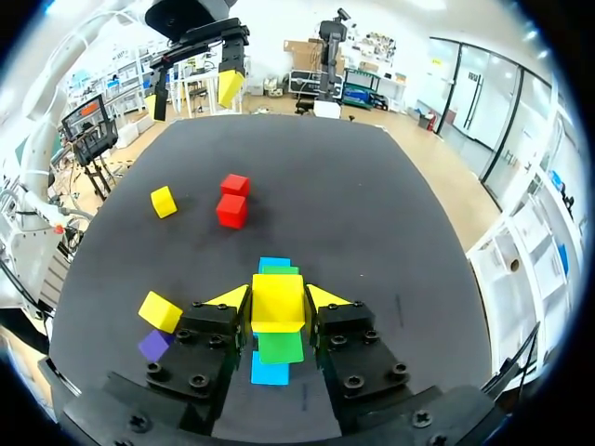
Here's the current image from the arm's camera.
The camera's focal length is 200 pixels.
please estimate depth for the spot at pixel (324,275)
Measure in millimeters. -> 213 mm
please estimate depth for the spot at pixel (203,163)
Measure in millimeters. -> 345 mm
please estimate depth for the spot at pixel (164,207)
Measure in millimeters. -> 247 mm
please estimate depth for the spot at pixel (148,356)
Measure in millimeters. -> 109 mm
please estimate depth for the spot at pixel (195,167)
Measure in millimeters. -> 337 mm
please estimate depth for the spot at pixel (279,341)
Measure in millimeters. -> 114 mm
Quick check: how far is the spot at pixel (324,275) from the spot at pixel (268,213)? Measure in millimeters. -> 115 mm
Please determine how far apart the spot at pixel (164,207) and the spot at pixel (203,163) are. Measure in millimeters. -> 133 mm
